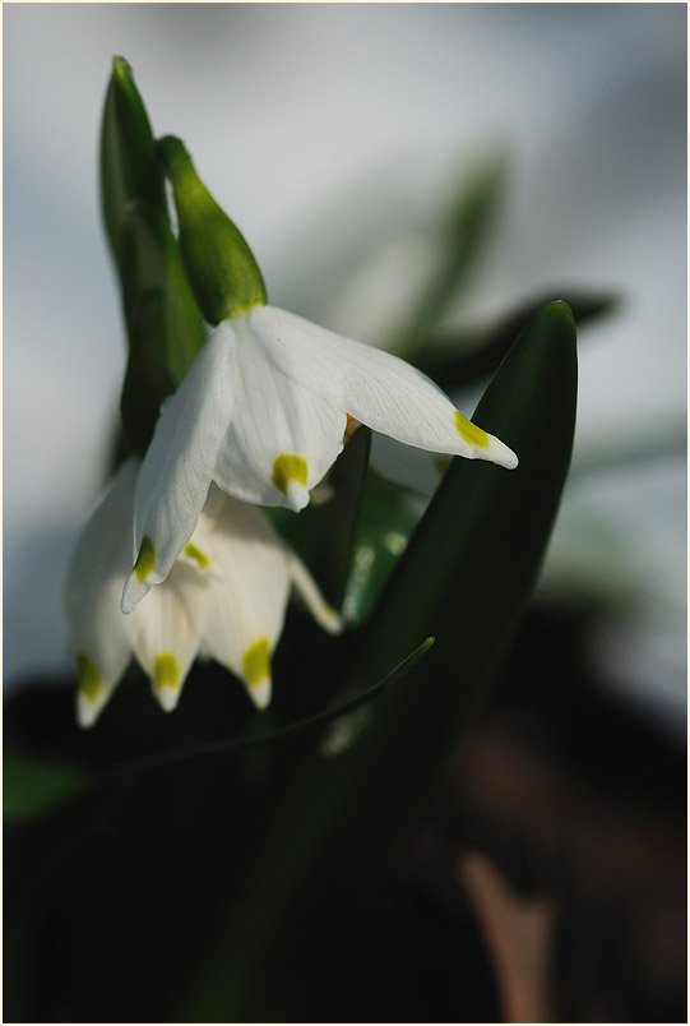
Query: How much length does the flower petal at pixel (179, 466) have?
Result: From one end to the other, the flower petal at pixel (179, 466) is roughly 0.022 m.
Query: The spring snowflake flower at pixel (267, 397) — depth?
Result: The z-distance from the camera to the spring snowflake flower at pixel (267, 397) is 0.098 m.
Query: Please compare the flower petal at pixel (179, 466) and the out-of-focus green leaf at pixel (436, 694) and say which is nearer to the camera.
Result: Of the out-of-focus green leaf at pixel (436, 694) and the flower petal at pixel (179, 466), the one nearer the lens is the flower petal.
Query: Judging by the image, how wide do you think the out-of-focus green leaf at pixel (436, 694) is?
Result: Measured across, the out-of-focus green leaf at pixel (436, 694) comes to 0.012 m.
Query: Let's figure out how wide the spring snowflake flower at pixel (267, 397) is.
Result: The width across the spring snowflake flower at pixel (267, 397) works out to 0.028 m.
